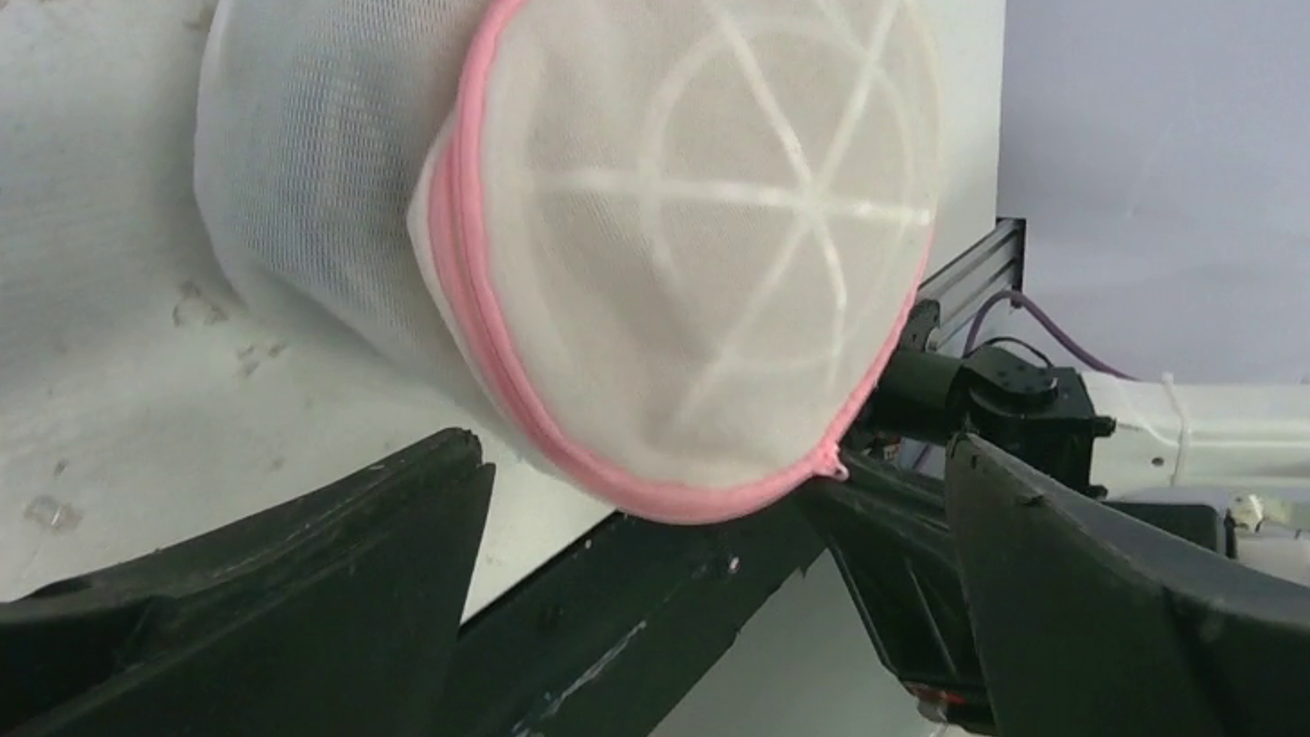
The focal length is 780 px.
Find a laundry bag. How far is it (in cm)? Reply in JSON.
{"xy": [570, 132], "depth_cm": 15.8}
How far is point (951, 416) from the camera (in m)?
0.495
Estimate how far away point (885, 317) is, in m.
0.233
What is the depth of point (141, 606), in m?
0.066
